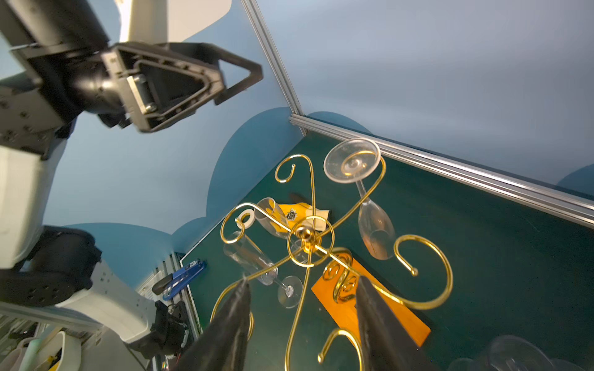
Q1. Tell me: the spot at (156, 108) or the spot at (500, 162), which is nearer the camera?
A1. The spot at (156, 108).

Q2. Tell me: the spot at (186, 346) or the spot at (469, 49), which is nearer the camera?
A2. The spot at (469, 49).

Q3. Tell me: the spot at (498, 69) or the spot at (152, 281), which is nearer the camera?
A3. The spot at (498, 69).

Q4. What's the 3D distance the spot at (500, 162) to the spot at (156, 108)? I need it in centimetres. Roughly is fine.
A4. Around 61 cm.

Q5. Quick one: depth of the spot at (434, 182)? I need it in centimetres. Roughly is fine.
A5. Around 57 cm.

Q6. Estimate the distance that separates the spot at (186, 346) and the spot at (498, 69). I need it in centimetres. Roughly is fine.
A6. Around 88 cm.

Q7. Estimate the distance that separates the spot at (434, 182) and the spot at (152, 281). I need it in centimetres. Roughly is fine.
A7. Around 99 cm.

